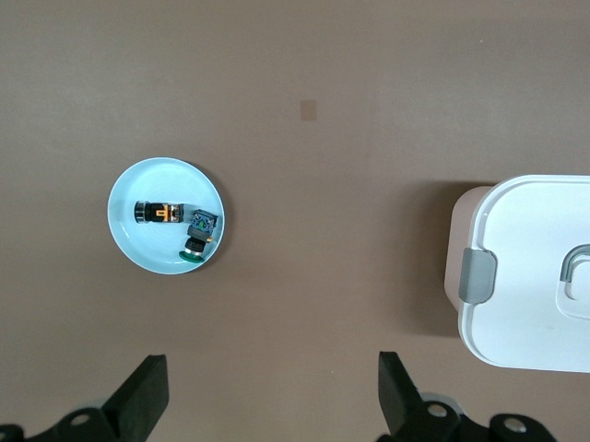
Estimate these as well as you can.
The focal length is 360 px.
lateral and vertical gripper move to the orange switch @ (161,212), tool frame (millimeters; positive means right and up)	(-193, 49)
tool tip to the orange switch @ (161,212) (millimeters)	421
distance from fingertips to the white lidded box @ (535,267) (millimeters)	374
